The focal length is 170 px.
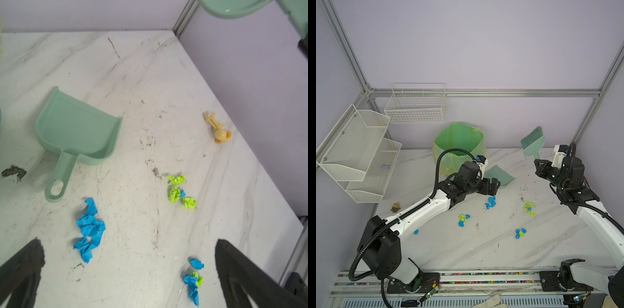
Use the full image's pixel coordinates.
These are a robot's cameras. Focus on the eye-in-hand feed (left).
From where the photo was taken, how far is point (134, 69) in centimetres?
45.9

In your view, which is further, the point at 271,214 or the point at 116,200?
the point at 271,214

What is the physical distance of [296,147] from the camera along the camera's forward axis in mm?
565

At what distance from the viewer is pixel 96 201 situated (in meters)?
0.290

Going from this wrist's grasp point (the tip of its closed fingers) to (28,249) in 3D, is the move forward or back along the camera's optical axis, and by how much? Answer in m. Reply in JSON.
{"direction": "back", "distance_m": 0.018}

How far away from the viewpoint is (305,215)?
60.6 centimetres

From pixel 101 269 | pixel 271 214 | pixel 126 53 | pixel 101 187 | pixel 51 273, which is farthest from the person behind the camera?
pixel 271 214

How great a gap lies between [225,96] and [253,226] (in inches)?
15.86

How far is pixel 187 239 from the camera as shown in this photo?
13.86 inches

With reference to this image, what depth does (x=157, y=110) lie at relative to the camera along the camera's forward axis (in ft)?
1.457

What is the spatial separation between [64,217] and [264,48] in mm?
644

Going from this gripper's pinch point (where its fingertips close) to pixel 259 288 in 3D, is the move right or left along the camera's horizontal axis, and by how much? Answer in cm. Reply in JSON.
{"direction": "right", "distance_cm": 5.3}

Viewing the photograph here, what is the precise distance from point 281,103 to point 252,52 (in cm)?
16.3

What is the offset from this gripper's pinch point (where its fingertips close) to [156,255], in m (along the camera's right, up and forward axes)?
(0.017, -0.117, 0.216)

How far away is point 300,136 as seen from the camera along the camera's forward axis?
0.550 metres

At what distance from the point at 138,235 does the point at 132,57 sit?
0.418m

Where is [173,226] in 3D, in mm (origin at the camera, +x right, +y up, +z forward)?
(34, -132, 346)

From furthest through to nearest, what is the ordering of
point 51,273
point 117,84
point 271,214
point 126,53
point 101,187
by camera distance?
point 271,214 → point 126,53 → point 117,84 → point 101,187 → point 51,273

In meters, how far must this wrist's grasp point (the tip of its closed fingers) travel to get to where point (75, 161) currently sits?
0.211

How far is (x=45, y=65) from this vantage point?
1.097 ft

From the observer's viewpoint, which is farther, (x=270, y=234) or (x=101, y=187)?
(x=270, y=234)

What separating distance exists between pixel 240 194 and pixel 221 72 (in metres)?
0.394

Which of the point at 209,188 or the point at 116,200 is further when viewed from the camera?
the point at 209,188

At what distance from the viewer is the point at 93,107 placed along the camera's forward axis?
35.6 cm

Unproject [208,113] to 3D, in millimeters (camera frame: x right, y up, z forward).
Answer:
(157, 111, 540)

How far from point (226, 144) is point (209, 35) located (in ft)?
1.201

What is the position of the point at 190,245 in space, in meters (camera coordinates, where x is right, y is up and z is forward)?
(0.068, -0.165, 0.351)
